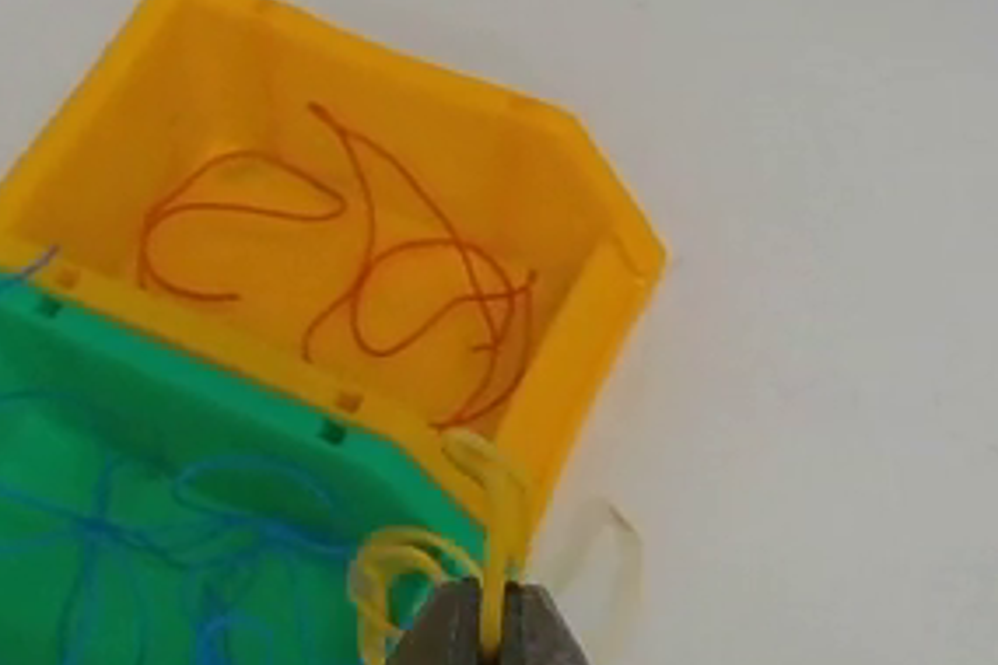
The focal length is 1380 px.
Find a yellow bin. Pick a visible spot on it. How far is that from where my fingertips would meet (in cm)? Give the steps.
Where the fingertips would meet: at (491, 614), depth ≈ 14.9 cm
Yellow bin: at (376, 232), depth ≈ 46.7 cm
Forward = object depth − fingertip depth = 46.7 − 14.9 = 31.8 cm
Right of the fingertips ≈ -4.2 cm
Down from the fingertips ≈ -9.3 cm
Total distance = √(forward² + right² + down²) = √(31.8² + (-4.2)² + (-9.3)²) = 33.4 cm
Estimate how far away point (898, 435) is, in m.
0.462
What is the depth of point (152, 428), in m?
0.402
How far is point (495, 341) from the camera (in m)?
0.450
